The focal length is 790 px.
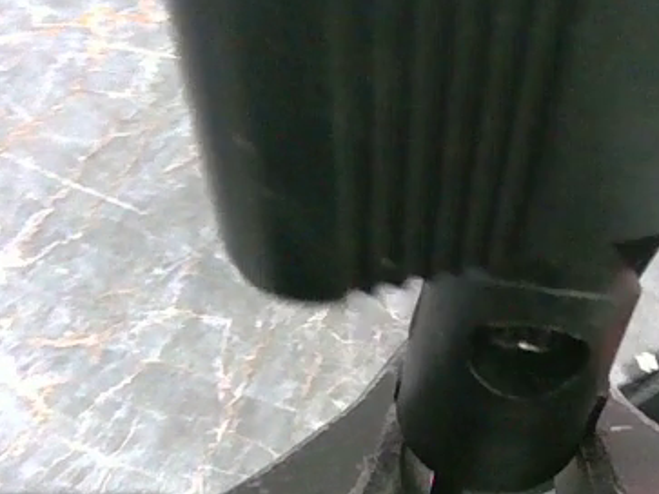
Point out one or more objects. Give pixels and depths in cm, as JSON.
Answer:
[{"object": "black joint", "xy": [520, 385], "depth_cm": 8.8}, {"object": "ribbed black clip", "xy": [451, 59], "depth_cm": 5.3}]

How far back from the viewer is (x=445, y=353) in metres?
0.087

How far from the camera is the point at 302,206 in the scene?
0.200 ft

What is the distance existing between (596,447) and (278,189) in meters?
0.053

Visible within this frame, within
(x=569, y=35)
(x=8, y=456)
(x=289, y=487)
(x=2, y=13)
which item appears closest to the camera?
(x=569, y=35)

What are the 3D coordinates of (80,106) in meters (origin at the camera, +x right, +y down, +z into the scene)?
(-0.109, -0.064, 0.391)

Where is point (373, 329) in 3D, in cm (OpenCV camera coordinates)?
(2.2, 3.9, 37.2)

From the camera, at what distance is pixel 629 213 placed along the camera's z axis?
0.060m

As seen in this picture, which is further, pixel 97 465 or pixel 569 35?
pixel 97 465

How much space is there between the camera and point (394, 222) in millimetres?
62

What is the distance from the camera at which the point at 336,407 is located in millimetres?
353

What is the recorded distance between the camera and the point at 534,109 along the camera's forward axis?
0.055 m

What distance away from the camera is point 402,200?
0.201 ft

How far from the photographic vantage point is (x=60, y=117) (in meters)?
0.387

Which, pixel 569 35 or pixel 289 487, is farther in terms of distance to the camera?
pixel 289 487

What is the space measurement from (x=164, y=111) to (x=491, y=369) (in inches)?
13.20

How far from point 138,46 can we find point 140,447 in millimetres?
194

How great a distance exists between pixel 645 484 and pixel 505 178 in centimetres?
3.9
